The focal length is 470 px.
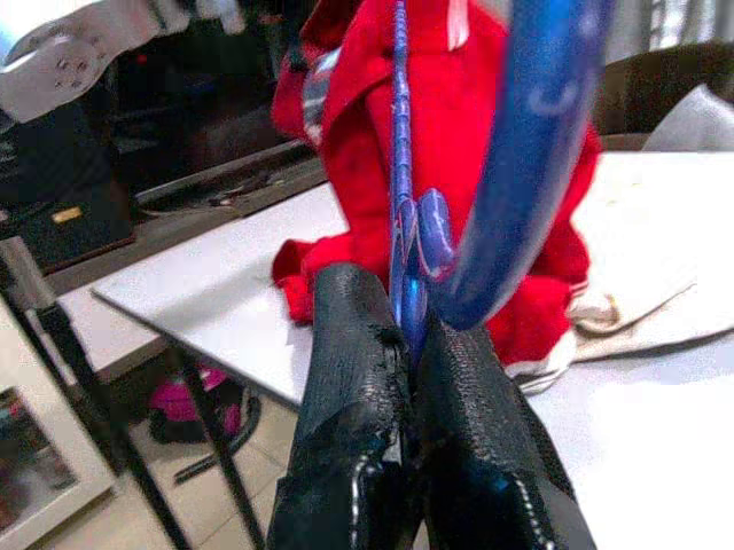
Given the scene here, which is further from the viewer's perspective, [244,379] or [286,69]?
[244,379]

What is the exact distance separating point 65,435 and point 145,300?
76.4cm

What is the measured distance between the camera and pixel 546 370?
0.285 m

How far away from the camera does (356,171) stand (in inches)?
9.88

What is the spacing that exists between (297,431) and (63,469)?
4.282 ft

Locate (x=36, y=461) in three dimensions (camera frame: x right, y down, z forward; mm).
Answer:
(-742, 426, 1035)

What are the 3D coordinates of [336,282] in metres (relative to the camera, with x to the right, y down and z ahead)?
(-0.005, 0.002, 0.081)

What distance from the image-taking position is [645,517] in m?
0.210

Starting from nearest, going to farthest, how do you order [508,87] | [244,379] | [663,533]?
1. [508,87]
2. [663,533]
3. [244,379]

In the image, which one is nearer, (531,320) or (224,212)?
(531,320)

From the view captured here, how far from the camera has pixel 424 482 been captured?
61mm

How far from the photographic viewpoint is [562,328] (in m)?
0.244

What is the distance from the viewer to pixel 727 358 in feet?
0.963

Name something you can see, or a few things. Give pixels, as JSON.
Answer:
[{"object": "blue hanger", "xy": [401, 172]}, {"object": "red garment", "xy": [459, 136]}]

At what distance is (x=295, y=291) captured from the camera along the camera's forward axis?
42.4 centimetres

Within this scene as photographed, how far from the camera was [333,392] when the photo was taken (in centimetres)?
6.1

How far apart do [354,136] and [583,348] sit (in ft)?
0.651

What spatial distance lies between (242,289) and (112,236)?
0.737 metres
